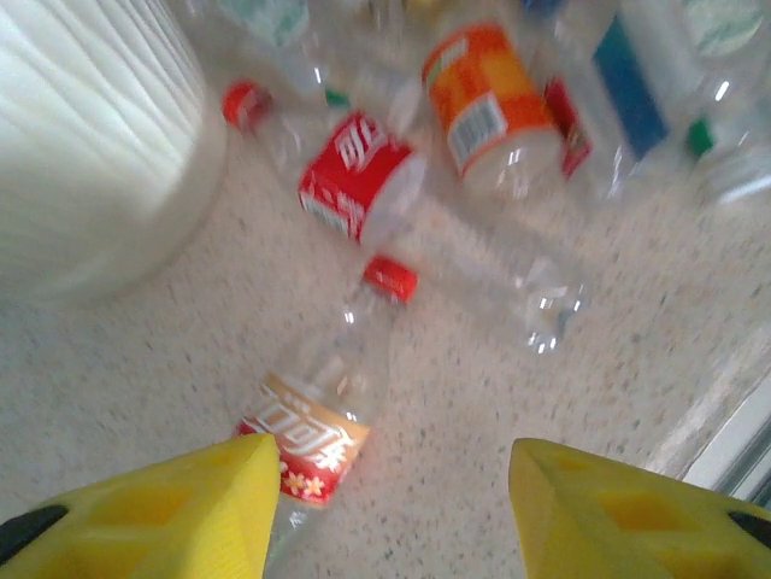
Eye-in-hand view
- Is the tool tip left of the red-labelled bottle at pixel (x=360, y=179)?
- nope
- how far the orange-labelled bottle at pixel (x=488, y=104) from gripper fingers
In centimeters, please. Round it. Reply in plain English.
- Distance from the fingertips to the orange-labelled bottle at pixel (x=488, y=104): 21cm.
- Does the gold-and-red-labelled bottle at pixel (x=316, y=422) lie closer than 6cm to the tips of the claw?
- nope
- how far forward along the approach axis is the red-labelled bottle at pixel (x=360, y=179) relative to the finger tips
In centimeters, please. Round it. Answer in a sentence.
- Measured along the approach axis, the fingertips are short of the red-labelled bottle at pixel (x=360, y=179) by 18cm.
